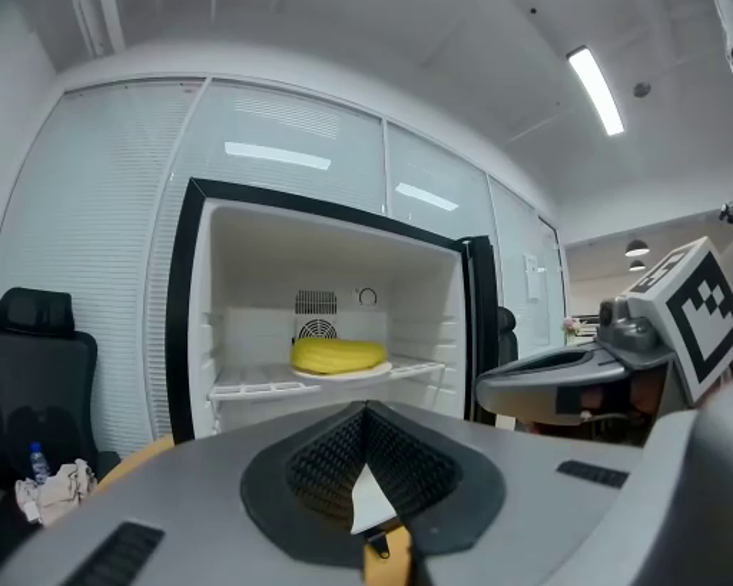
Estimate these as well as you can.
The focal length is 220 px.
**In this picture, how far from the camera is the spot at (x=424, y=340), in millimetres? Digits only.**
393

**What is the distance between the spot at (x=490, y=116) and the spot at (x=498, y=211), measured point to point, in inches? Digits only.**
49.1

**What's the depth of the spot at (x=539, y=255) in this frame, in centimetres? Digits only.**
208.9

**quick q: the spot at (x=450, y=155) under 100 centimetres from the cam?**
No

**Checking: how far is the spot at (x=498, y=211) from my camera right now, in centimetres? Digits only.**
171.2

